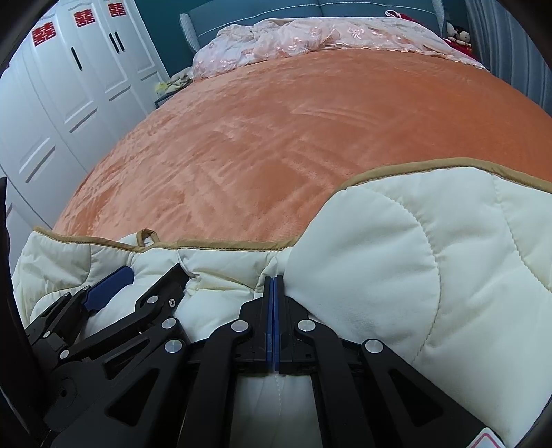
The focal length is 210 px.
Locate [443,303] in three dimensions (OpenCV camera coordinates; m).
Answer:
(0.063, 0.027, 0.059)

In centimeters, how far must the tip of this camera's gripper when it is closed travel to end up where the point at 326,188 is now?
8.2

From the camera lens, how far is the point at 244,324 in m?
0.074

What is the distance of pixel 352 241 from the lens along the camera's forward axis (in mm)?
87

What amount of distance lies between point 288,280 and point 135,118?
5.739ft

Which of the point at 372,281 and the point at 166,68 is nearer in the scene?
the point at 372,281

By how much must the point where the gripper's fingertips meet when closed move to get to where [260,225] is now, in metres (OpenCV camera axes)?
(-0.012, -0.041, 0.021)

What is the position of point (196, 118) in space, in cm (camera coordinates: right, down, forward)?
(-16.6, -23.4, 37.6)

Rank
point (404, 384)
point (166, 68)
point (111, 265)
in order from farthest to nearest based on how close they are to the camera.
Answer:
1. point (166, 68)
2. point (111, 265)
3. point (404, 384)

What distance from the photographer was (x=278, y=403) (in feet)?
0.198

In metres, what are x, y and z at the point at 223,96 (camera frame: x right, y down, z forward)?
(-0.132, -0.337, 0.444)

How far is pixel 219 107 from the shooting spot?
381mm

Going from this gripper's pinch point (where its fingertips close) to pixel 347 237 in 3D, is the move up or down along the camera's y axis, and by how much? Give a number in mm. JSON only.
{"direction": "up", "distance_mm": 34}

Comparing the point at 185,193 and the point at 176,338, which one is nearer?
the point at 176,338

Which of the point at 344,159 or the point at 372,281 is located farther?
the point at 344,159

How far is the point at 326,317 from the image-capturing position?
0.090 meters

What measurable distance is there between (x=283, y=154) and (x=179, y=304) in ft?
0.520

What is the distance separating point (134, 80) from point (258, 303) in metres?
1.923

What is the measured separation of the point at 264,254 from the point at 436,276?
92mm

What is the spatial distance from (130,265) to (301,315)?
15.8 centimetres

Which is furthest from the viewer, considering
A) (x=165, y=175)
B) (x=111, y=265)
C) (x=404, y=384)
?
(x=165, y=175)

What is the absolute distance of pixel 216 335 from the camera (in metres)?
0.068

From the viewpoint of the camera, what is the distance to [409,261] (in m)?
0.071

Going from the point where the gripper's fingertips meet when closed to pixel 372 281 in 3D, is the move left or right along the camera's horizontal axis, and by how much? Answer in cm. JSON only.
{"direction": "right", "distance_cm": 3.8}

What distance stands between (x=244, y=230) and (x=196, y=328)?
0.255 ft

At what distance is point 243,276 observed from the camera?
12.3 cm

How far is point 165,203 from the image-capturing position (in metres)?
0.206
